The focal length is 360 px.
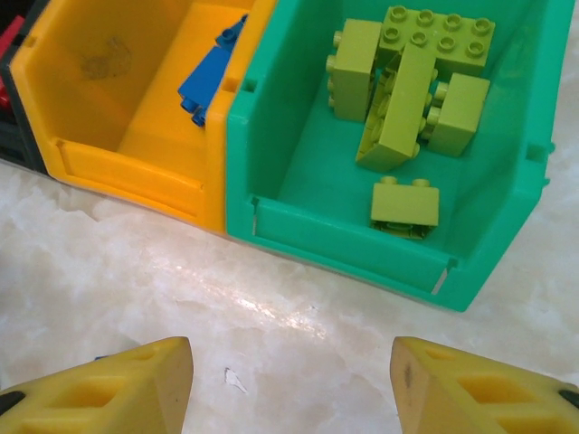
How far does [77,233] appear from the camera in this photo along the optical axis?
23.7 cm

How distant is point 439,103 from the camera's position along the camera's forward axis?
0.19 metres

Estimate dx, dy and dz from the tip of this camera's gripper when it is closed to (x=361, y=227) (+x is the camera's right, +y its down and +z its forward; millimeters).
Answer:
(32, -32, 68)

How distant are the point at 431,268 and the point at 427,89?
0.314 feet

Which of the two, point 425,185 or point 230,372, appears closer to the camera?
point 425,185

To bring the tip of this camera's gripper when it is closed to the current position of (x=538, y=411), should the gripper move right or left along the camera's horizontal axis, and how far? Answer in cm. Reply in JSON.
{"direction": "right", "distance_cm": 4.0}

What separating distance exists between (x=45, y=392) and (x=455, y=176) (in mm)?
205

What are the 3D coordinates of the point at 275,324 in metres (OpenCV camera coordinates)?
(-0.008, 0.058, 0.200)

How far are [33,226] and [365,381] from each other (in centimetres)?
23.8

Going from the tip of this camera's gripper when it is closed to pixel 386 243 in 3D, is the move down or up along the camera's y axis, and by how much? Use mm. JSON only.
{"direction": "up", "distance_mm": 25}

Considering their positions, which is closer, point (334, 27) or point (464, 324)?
point (464, 324)

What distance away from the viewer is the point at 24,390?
65mm

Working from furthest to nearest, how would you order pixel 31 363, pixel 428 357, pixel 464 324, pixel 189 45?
pixel 189 45 → pixel 31 363 → pixel 464 324 → pixel 428 357

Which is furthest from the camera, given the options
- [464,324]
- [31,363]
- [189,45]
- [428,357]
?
[189,45]

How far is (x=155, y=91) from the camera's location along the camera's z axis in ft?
0.83

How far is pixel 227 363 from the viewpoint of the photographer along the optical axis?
19.8cm

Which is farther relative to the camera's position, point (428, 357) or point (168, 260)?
point (168, 260)

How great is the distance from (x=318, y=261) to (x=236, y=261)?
0.06m

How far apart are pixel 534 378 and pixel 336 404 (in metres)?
0.13

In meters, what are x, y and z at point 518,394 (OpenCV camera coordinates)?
(0.043, 0.032, 0.066)

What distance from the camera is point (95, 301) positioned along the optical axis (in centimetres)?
22.1

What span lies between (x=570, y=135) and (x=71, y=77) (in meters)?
0.29

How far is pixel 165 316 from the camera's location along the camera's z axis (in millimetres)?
211

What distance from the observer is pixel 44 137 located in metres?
0.20

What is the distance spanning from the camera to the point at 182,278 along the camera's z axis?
21.6cm

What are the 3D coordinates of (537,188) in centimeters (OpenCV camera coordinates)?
(8.6, -1.1, 12.2)

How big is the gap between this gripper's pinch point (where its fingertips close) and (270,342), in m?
0.11
